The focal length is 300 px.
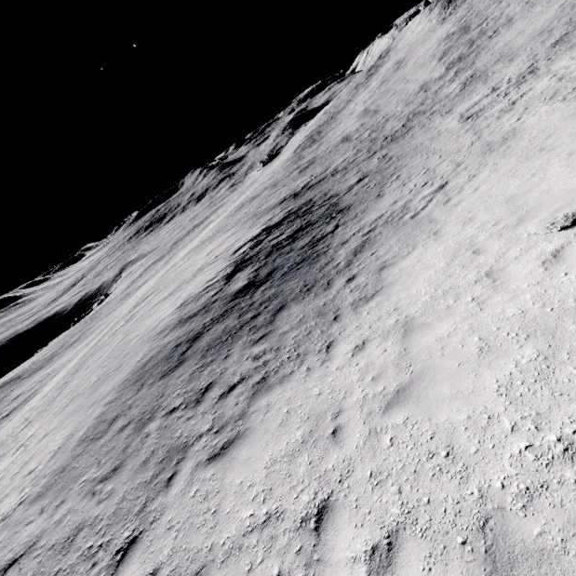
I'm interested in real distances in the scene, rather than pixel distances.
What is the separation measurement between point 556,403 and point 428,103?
3710cm

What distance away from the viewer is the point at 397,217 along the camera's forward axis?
13.8 m

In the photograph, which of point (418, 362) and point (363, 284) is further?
point (363, 284)

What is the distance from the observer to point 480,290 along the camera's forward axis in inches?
250

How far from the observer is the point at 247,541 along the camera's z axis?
4.58m

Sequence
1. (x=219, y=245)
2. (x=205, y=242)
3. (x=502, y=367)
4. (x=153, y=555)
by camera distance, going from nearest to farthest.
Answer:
(x=502, y=367), (x=153, y=555), (x=219, y=245), (x=205, y=242)

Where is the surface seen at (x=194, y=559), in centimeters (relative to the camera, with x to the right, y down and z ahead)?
(-150, 433, 479)

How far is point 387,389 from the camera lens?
5593 mm

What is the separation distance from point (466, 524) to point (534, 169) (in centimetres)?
1074

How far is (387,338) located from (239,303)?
8517 mm

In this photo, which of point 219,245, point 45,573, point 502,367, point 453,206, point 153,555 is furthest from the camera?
point 219,245

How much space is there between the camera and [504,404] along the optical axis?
4.02 m

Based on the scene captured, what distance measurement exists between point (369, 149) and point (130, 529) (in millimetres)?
32904

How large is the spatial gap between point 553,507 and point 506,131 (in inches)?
677

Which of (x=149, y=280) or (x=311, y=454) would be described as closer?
(x=311, y=454)

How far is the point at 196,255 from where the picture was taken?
103 ft

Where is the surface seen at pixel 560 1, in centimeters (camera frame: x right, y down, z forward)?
(2662, -2803, 2895)

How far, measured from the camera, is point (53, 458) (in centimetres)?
1095

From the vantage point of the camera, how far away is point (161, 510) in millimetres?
6088

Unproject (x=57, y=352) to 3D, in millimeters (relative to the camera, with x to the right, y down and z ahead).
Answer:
(-41351, 11431, 53250)

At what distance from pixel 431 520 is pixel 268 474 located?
2935mm

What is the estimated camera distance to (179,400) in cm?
948

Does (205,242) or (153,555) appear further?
(205,242)
